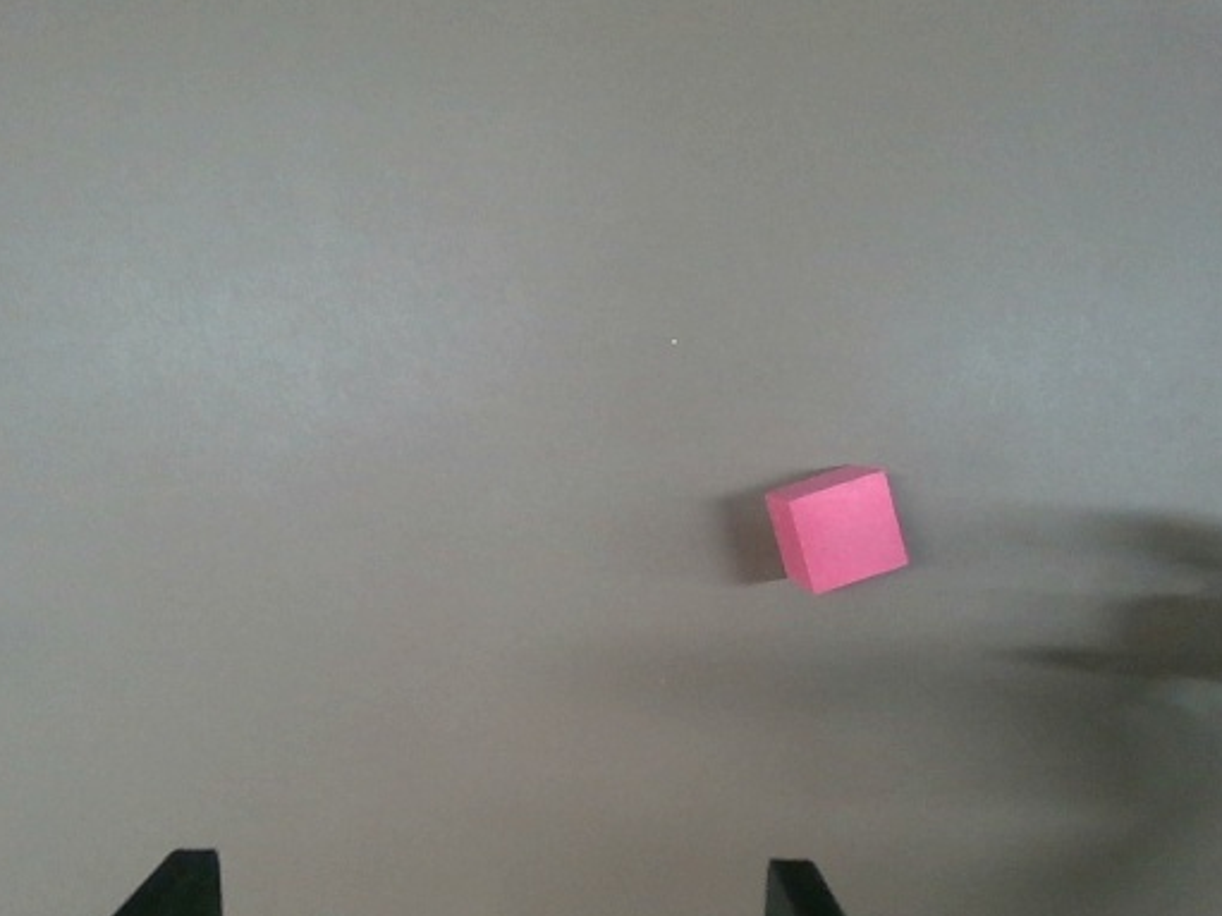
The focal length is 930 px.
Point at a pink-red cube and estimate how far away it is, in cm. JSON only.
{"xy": [835, 520], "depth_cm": 54.6}
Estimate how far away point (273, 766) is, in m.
0.629
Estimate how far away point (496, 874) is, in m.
0.641
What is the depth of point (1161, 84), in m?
0.566
